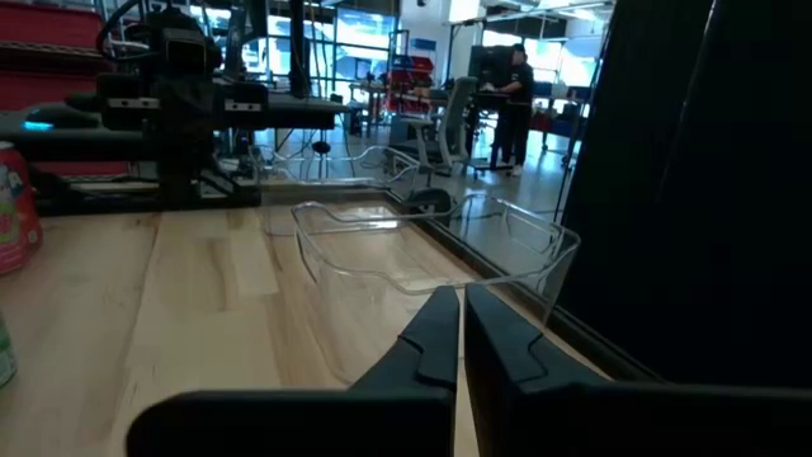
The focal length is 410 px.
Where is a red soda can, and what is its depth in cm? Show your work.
Location: (13, 160)
Edges: (5, 142), (31, 250)
Apparent span = sqrt((31 - 5)^2 + (250 - 142)^2) = 111 px
True span: about 12.4 cm
Distance = focal length * true span / apparent span = 410 * 12.4 / 111 = 45.8 cm
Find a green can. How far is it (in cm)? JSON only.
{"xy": [6, 357], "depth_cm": 29.8}
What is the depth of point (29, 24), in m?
2.01
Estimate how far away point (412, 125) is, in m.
3.37
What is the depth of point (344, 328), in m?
0.41
